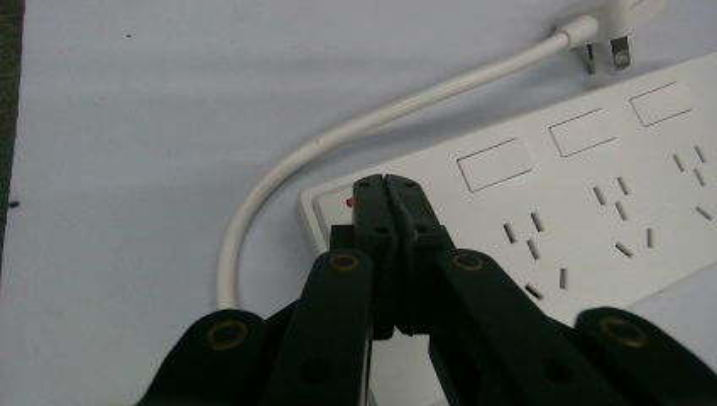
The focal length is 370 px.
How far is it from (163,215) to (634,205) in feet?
0.63

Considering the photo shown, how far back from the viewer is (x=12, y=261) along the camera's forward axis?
135 millimetres

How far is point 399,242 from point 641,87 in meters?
0.15

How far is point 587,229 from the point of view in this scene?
0.14 m

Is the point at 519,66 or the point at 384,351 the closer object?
the point at 384,351

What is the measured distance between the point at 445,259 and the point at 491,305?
0.049 ft

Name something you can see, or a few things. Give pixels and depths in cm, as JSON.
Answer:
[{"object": "long white plastic power strip", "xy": [584, 210], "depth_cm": 14.7}, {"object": "white three-pin plug", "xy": [613, 29], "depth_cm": 16.2}]

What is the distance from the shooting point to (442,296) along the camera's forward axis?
73mm

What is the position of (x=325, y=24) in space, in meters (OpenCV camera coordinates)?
(-0.016, -0.085, 0.174)

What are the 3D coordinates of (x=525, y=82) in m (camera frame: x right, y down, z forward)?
(0.084, -0.061, 0.184)

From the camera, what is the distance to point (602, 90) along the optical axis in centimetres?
16.0

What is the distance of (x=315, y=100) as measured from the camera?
16.6 centimetres

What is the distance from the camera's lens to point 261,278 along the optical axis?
0.486 ft

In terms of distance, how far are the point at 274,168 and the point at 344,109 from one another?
1.69 inches

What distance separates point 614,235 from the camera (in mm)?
147

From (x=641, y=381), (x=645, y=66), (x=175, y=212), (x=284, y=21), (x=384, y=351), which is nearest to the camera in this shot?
(x=641, y=381)

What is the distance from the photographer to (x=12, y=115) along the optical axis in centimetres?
14.4

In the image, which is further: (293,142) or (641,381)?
(293,142)
